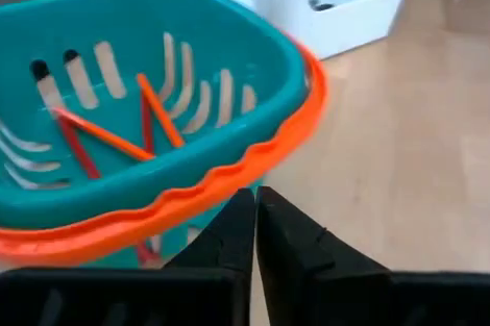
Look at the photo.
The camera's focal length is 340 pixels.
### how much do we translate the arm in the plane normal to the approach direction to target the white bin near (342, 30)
Right: 0.109 metres, then up: 0.047 metres

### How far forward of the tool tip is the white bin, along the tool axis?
0.265 metres

